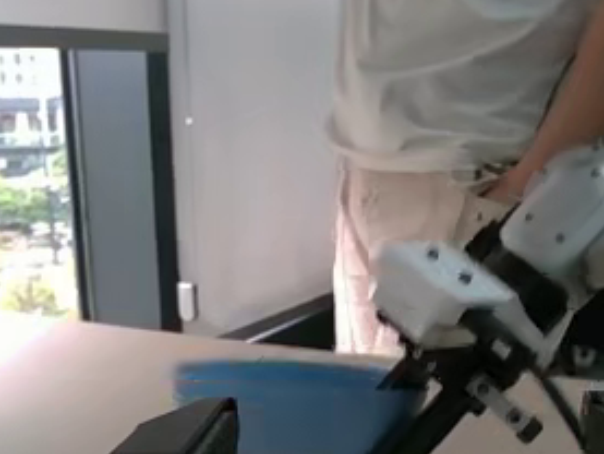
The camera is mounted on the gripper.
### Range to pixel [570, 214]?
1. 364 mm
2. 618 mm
1

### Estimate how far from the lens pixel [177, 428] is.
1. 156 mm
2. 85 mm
2

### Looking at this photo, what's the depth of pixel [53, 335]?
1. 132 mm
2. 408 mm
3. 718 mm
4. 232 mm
3

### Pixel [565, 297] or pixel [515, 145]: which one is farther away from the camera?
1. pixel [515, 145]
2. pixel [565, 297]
1

